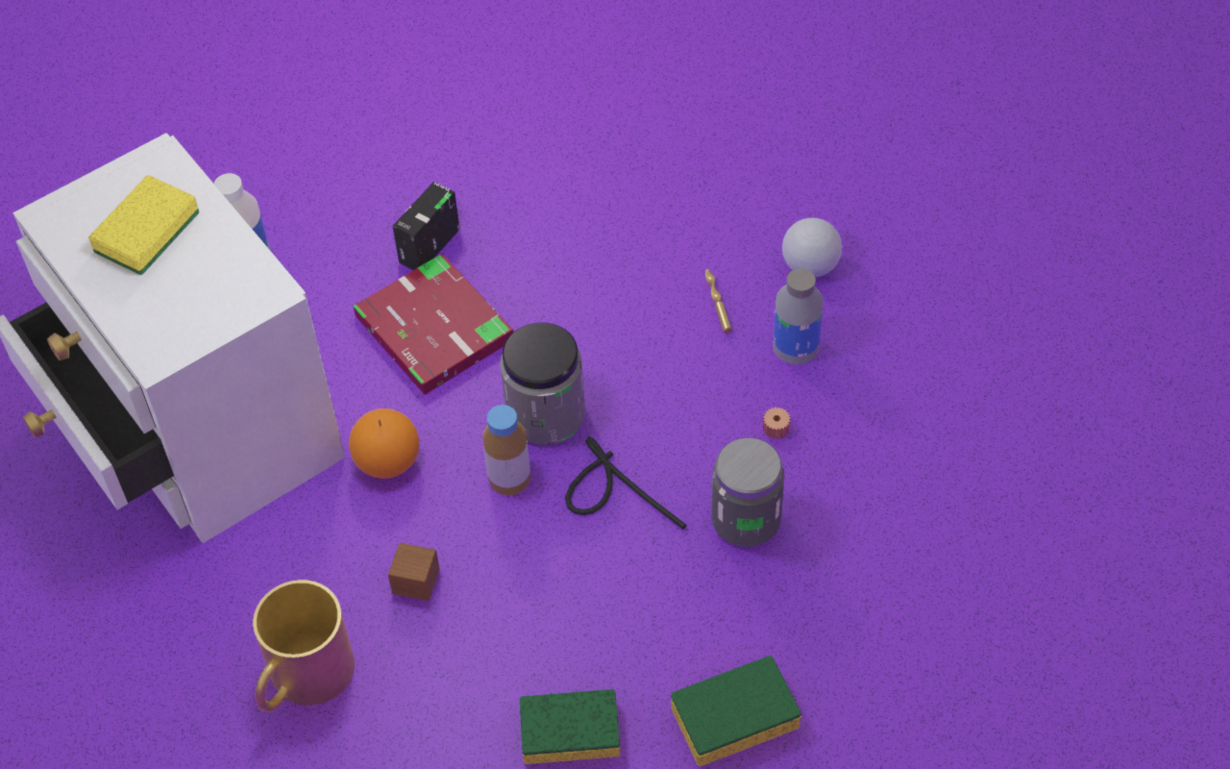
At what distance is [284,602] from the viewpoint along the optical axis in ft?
6.478

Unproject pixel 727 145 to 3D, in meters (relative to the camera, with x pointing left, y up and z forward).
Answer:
(-0.134, 0.284, 2.403)

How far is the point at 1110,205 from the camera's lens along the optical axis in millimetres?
2334

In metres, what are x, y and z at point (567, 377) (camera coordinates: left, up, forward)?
(0.049, 0.007, 2.080)

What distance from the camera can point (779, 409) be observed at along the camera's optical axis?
7.073ft

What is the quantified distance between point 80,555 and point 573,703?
54.9 centimetres

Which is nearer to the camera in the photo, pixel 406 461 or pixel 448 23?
pixel 406 461

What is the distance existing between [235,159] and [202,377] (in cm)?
56.4

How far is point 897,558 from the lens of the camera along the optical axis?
2.066 m

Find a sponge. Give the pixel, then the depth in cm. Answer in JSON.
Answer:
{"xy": [735, 710], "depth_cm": 193.8}

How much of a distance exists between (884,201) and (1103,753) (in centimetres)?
71.5

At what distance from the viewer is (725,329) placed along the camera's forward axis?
2233 millimetres

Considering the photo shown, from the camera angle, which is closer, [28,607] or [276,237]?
[28,607]

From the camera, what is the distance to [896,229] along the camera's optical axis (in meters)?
2.321

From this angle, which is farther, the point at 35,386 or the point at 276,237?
the point at 276,237

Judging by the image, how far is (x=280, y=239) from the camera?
2337 millimetres

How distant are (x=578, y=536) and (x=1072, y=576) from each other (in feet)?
1.657

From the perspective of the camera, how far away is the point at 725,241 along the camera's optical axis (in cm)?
231.7
